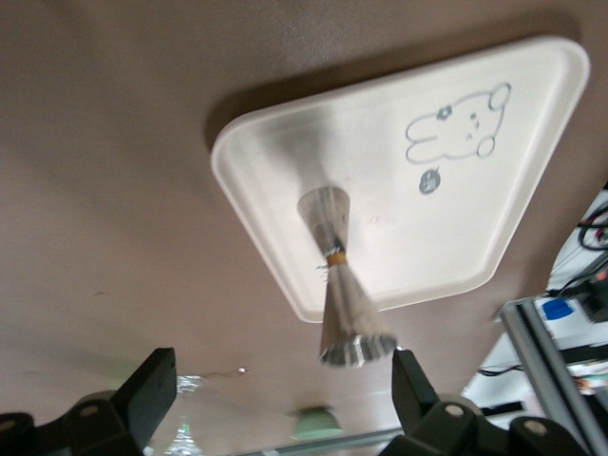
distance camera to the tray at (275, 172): 24.4 centimetres
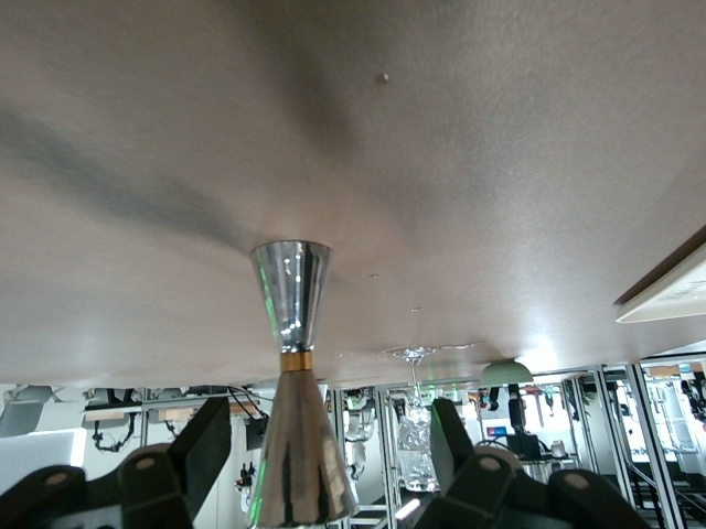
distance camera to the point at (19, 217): 15.2 centimetres
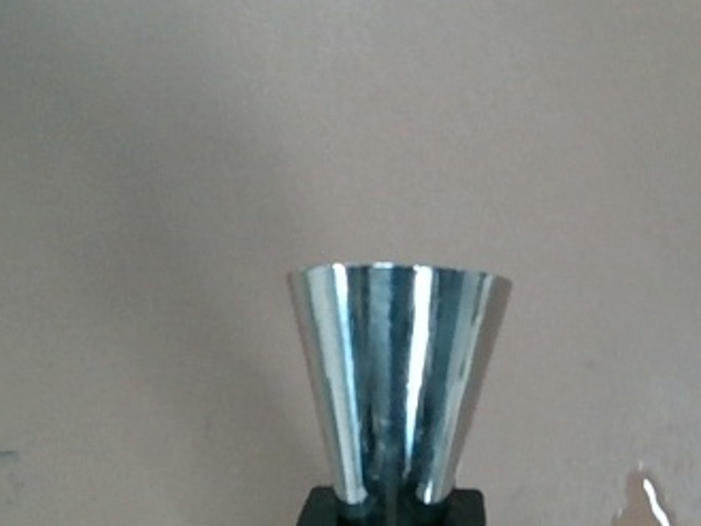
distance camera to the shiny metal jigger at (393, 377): 13.7 centimetres
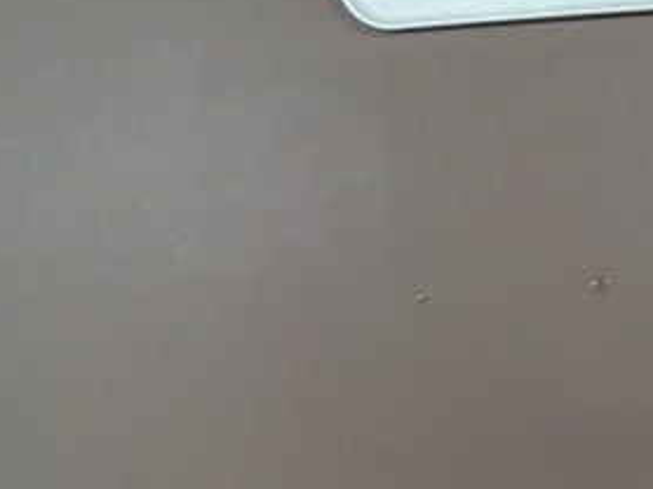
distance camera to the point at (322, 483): 61.4 centimetres
